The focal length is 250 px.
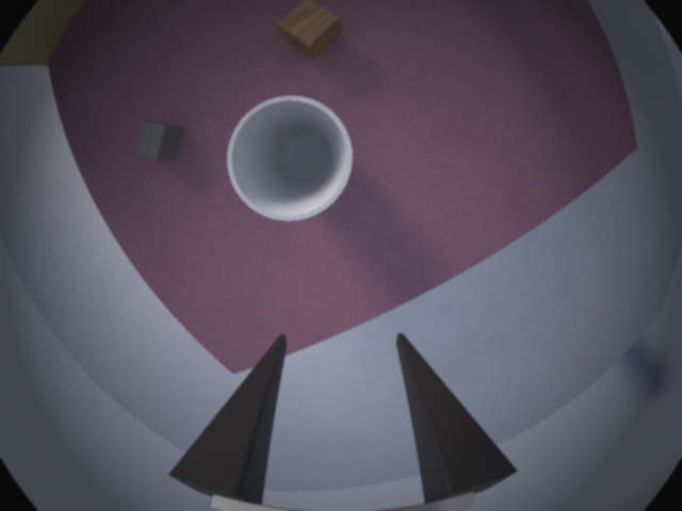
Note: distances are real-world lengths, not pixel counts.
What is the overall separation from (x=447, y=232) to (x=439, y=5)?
0.832 feet

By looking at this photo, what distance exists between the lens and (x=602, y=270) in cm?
118.6

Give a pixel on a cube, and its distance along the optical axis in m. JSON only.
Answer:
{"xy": [310, 28], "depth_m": 0.135}

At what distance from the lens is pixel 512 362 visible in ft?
4.998

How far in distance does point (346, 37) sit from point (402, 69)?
0.061 metres

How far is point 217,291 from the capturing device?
0.918 ft

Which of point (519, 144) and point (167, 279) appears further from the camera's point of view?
point (167, 279)

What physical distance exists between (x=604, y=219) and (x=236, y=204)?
7.039ft

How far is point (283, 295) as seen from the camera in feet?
0.920

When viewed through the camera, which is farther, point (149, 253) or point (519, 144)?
point (149, 253)

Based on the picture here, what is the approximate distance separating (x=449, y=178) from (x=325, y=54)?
0.171 metres

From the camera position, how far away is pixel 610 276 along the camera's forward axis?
1.211 meters

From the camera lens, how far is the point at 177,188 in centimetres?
22.6

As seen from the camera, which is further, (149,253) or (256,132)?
(149,253)

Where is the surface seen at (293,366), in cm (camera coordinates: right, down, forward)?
(-30.6, 71.9, 146.1)

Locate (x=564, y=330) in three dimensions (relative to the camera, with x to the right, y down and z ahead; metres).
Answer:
(1.907, 0.642, 1.421)

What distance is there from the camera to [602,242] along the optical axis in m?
1.084

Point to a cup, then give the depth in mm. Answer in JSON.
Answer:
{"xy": [289, 158], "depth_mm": 214}

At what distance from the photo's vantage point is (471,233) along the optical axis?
24.8cm
